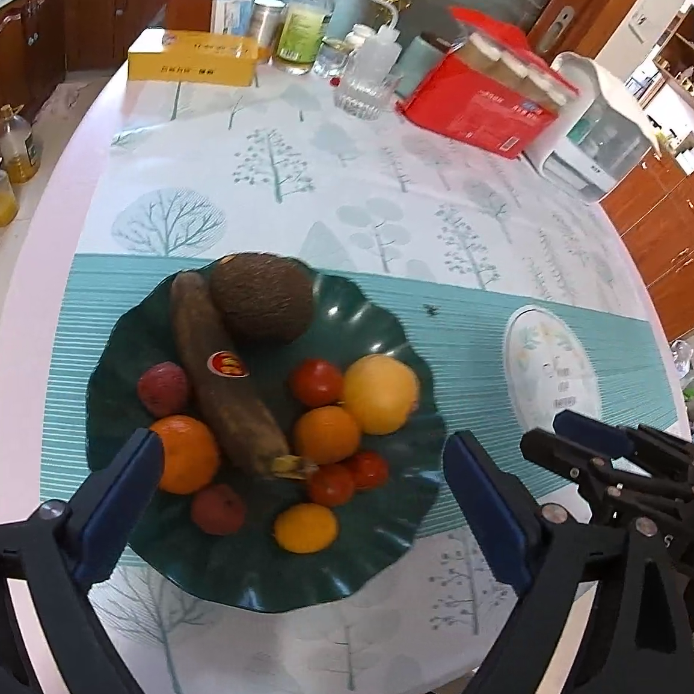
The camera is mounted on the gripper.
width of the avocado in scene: 66 mm
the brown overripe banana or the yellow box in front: the brown overripe banana
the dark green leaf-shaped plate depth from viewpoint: 282 mm
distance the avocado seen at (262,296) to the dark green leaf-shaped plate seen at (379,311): 103 mm
